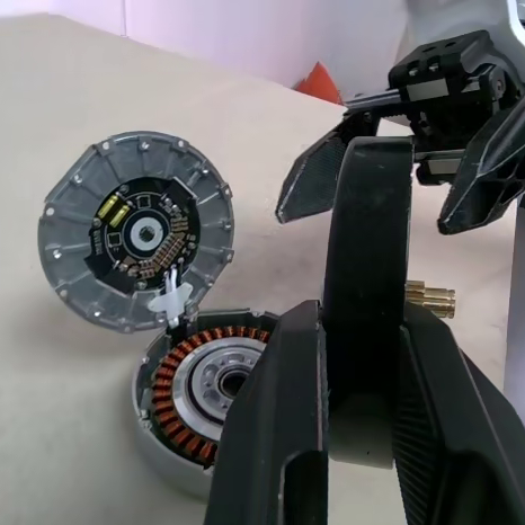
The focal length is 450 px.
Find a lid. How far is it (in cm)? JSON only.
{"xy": [136, 222], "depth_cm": 19.7}
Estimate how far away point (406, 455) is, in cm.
7.0
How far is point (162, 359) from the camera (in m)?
0.213
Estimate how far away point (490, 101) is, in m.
0.174
